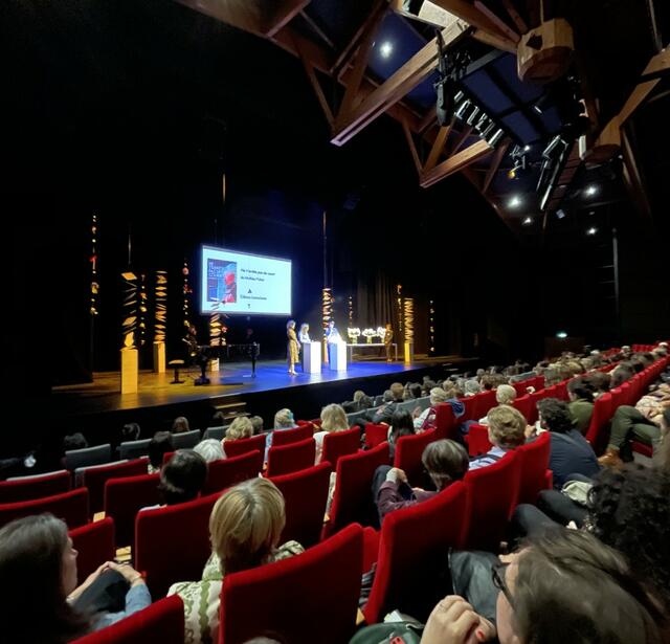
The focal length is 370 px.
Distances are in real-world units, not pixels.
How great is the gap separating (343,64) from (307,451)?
22.8ft

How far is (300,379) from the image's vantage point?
25.8 feet

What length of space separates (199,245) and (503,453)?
9.09m

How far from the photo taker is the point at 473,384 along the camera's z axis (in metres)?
5.15

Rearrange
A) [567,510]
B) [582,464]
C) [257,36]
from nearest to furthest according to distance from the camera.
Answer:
[567,510]
[582,464]
[257,36]

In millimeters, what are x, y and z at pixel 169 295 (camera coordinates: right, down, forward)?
(-4777, -754, 10750)

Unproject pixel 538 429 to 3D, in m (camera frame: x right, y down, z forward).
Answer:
(1.69, 0.89, 3.10)

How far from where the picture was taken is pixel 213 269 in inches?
352

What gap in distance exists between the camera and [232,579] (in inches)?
33.9

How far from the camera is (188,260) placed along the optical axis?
10547 mm

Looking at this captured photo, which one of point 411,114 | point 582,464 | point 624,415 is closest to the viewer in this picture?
point 582,464

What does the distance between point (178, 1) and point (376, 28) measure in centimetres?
278

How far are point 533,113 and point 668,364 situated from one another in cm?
661

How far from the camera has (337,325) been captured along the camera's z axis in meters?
14.3

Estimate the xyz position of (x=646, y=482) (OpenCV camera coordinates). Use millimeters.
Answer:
(803, 413, 963)

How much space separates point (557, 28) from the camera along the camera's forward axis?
3422 millimetres

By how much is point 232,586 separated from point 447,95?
5.12 meters

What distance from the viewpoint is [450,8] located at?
388 centimetres

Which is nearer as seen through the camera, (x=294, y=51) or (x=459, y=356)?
(x=294, y=51)

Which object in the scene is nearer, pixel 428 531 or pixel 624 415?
pixel 428 531

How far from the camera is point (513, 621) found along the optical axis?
1.95 ft

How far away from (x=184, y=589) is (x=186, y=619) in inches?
4.0

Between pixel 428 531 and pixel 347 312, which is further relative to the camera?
pixel 347 312
